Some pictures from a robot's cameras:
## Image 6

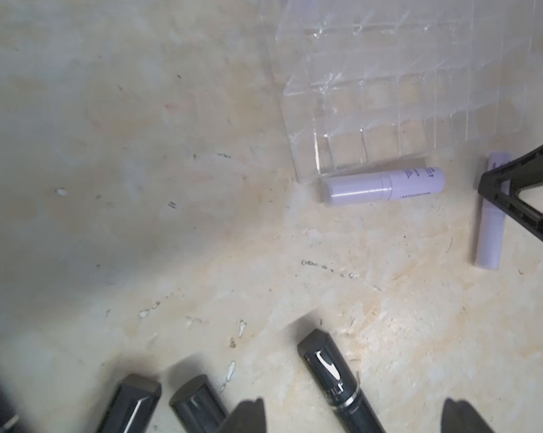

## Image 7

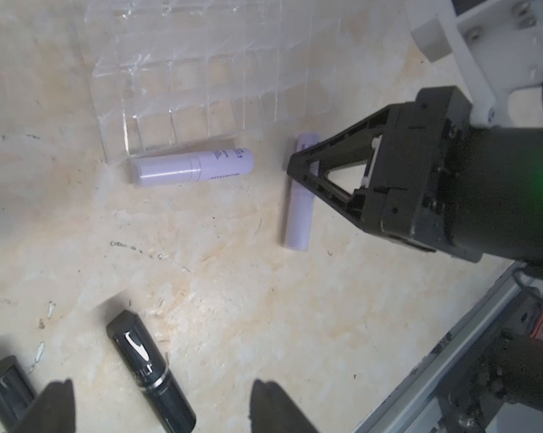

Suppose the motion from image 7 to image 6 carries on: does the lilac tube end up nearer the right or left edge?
Right.
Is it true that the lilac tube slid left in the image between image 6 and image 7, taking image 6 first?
Yes.
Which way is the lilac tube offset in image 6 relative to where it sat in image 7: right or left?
Right.
